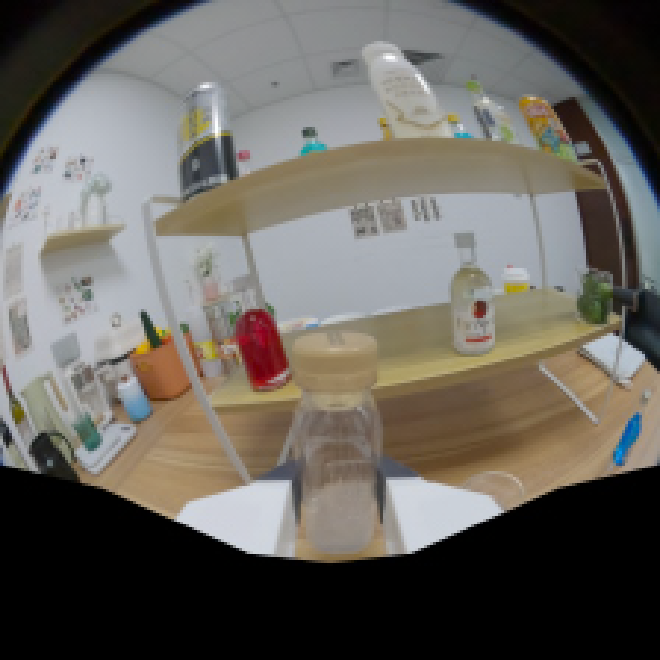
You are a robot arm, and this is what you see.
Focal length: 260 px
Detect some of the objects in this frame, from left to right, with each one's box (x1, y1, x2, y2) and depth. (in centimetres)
light blue bottle: [118, 377, 153, 424], 48.7 cm
orange container: [130, 342, 189, 401], 57.5 cm
white bottle: [186, 306, 224, 377], 67.2 cm
red bottle: [236, 309, 292, 392], 20.3 cm
light blue bottle: [301, 127, 327, 156], 24.3 cm
clear glass liquor bottle: [451, 233, 495, 354], 17.3 cm

